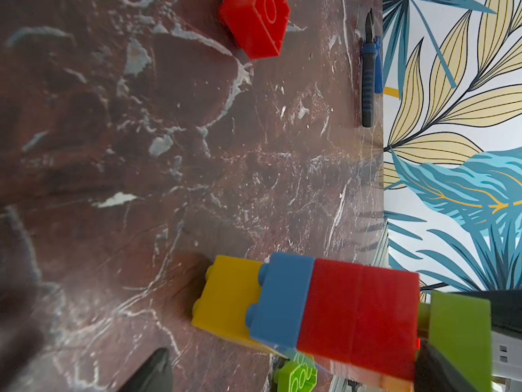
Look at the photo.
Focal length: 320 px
Measured at the fingertips, my distance to the blue lego brick near (x=285, y=277) is 0.033 m.
